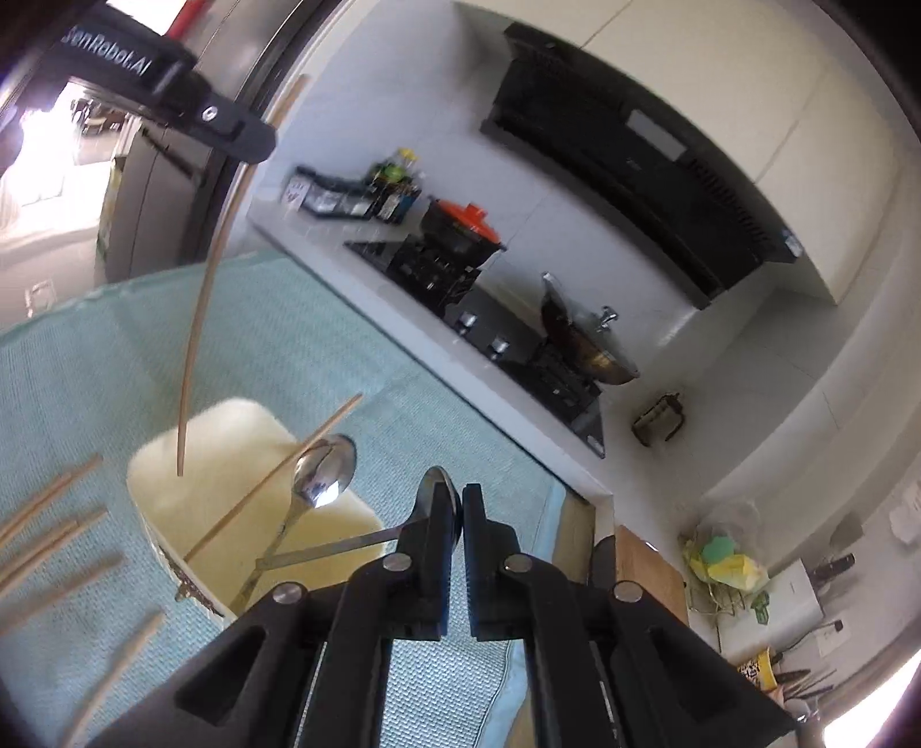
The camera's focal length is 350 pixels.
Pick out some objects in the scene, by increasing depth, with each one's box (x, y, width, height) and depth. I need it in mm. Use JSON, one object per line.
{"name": "wooden cutting board", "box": [615, 525, 73, 100], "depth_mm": 472}
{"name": "clear plastic bag", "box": [684, 502, 84, 91], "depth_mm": 532}
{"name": "black range hood", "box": [481, 24, 321, 284], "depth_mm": 682}
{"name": "black pot", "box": [421, 199, 85, 69], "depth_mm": 767}
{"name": "black gas stove", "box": [345, 236, 260, 221], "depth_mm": 833}

